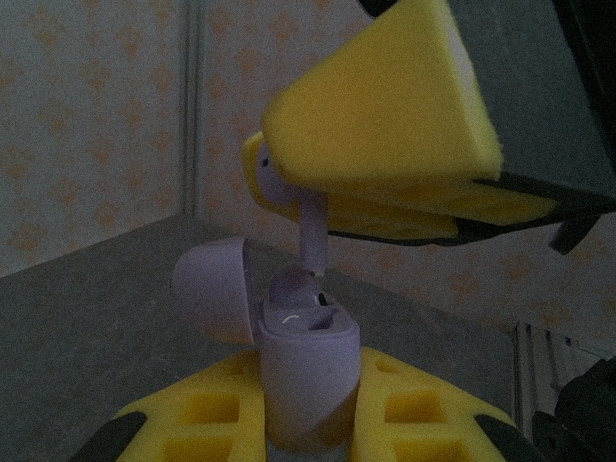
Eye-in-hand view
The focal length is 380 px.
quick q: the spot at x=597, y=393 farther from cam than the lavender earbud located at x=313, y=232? Yes
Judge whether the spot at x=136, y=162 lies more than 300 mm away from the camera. Yes
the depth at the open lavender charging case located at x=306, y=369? Roughly 67 mm
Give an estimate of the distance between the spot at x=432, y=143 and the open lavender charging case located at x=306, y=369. Roughly 44 mm
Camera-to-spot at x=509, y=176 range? Roughly 62 mm
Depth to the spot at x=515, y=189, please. Roughly 66 mm
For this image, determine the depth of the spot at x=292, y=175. Roughly 67 mm
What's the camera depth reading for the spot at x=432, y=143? Roughly 61 mm
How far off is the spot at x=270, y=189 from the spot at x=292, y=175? Roughly 11 mm
